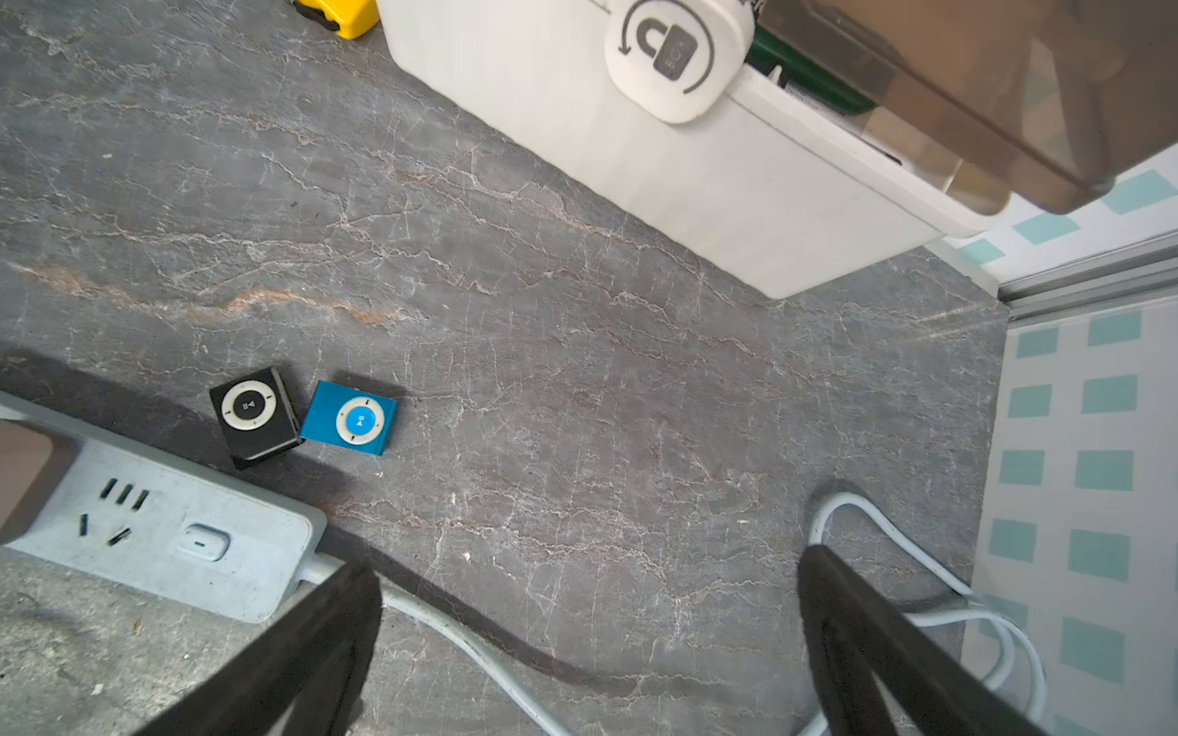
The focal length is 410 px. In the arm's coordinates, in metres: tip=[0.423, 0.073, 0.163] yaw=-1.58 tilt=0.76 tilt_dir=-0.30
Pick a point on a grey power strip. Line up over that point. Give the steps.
Grey power strip: at (145, 519)
Spot straight below the gripper: (511, 519)
Offset right in the image ≈ -0.158 m
Offset up in the image ≈ 0.005 m
Image right, in the arm's axes = (cos(yaw), sin(yaw)) = (cos(-1.58), sin(-1.58)) = (-0.009, -1.000)
Image up, in the arm's axes = (-sin(yaw), cos(yaw)) = (1.000, -0.009)
Move = offset right * image right + offset up * image up = -0.158 * (-0.009, -1.000) + 0.005 * (1.000, -0.009) = (0.006, 0.158) m
Goal = tip + move = (0.423, 0.073) + (0.006, 0.158) = (0.429, 0.231) m
Distance to move = sqrt(0.006^2 + 0.158^2) = 0.158 m
Lined up already (within 0.02 m)? 0.158 >= 0.02, so no
